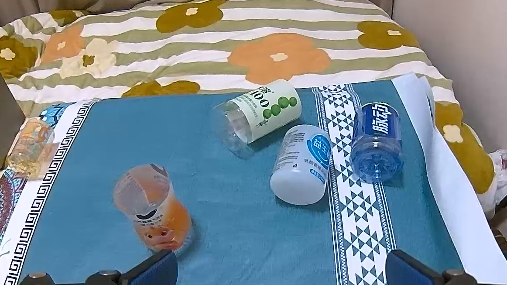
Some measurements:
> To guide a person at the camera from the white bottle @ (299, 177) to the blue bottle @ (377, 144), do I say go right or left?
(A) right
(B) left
A
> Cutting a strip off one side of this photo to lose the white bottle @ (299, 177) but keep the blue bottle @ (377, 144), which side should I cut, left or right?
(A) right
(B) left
B
